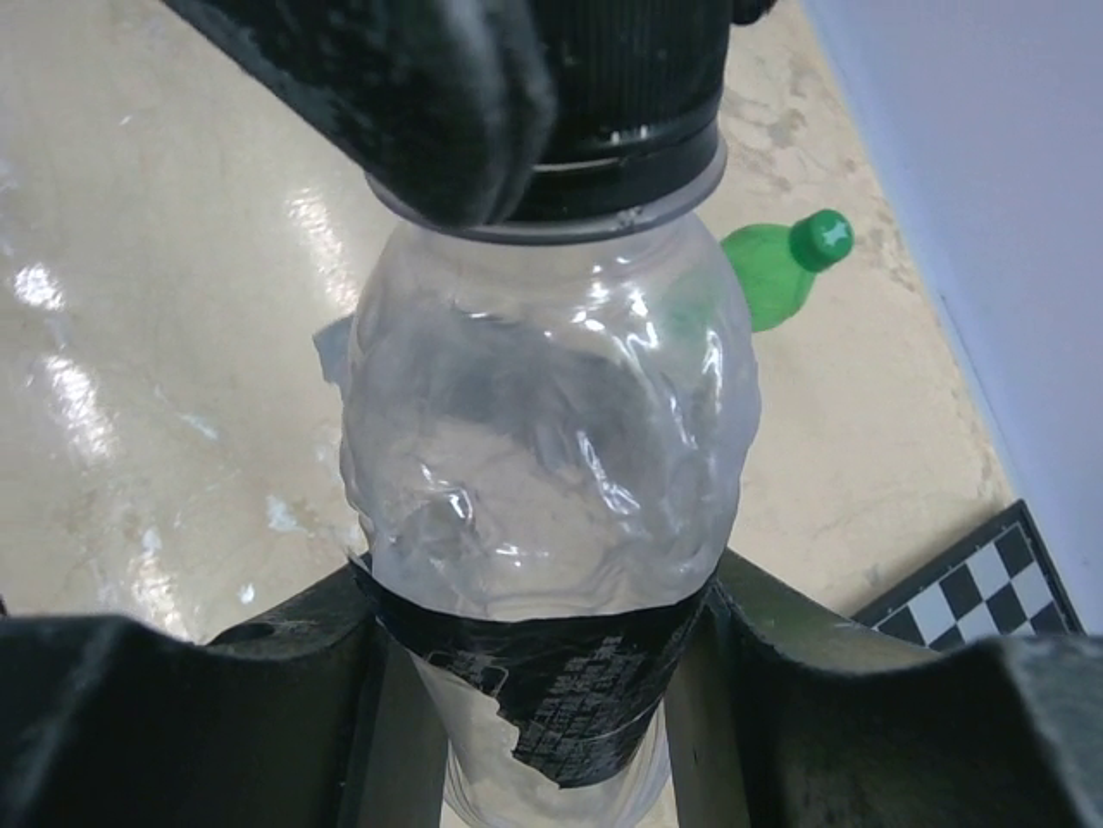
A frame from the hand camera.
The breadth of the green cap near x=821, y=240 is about 3 centimetres.
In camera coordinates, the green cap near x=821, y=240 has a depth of 37 centimetres.
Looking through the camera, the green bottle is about 39 centimetres away.
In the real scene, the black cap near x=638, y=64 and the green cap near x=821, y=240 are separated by 35 centimetres, point to point.
